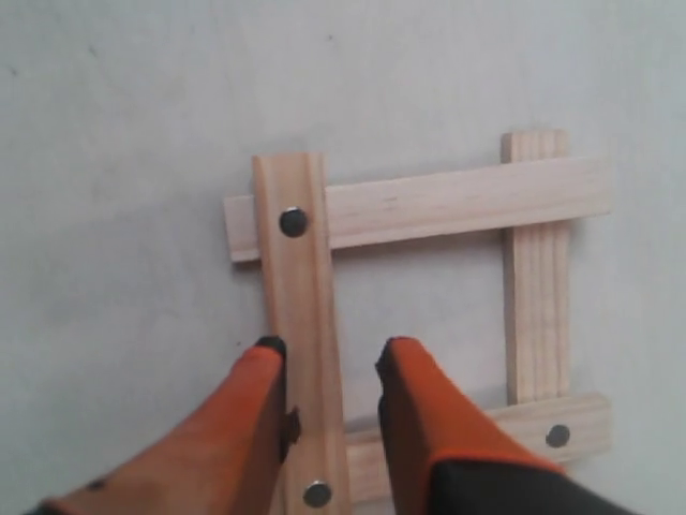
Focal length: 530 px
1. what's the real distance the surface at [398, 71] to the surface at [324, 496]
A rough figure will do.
12 centimeters
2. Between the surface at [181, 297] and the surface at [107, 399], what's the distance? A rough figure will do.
3 centimeters
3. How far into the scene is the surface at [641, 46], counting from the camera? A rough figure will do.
17 centimeters
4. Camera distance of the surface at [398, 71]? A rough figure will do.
15 centimeters
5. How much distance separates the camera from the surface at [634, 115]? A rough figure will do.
17 centimeters
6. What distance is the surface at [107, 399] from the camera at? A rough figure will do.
14 centimeters
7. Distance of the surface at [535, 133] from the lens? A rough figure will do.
16 centimeters
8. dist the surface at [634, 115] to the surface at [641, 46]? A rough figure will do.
2 centimeters
